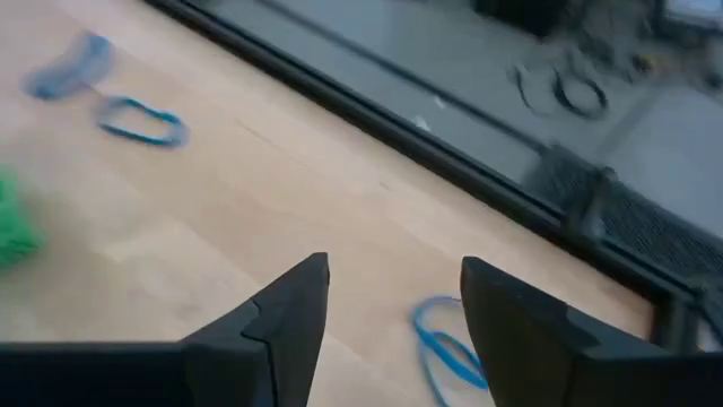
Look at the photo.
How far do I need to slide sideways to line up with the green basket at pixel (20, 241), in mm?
221 millimetres left
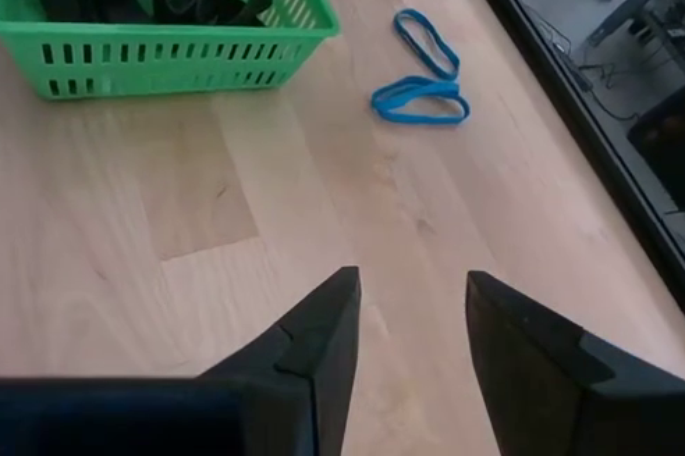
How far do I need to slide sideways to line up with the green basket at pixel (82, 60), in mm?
135 millimetres left
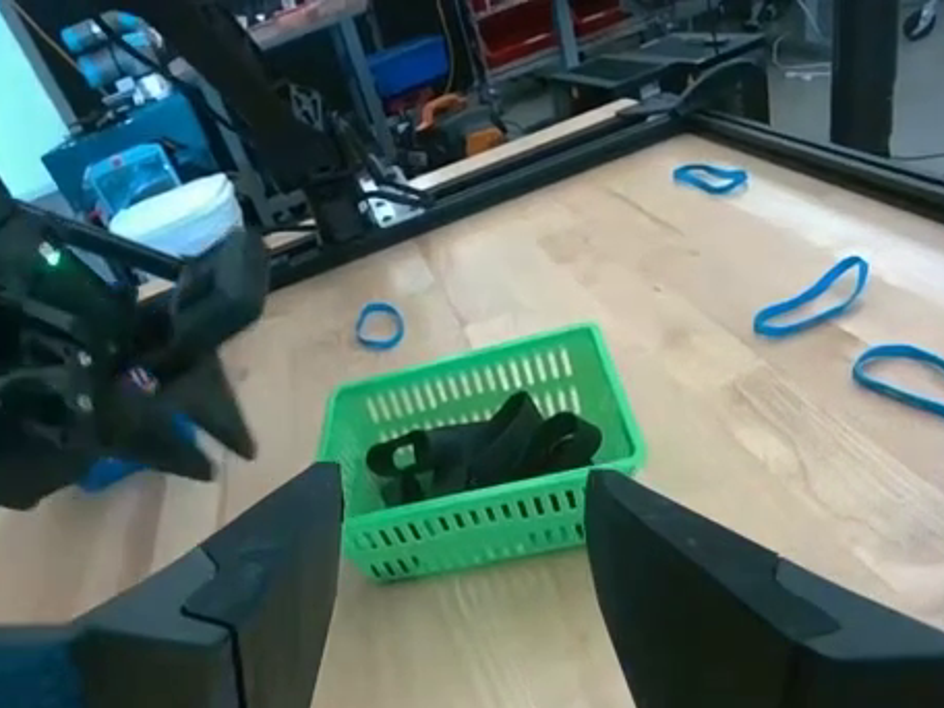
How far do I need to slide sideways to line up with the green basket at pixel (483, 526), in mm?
22 millimetres right
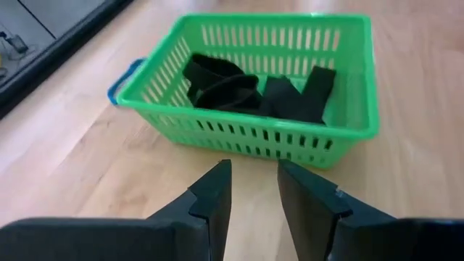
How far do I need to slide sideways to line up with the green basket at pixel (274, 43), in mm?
23 millimetres right
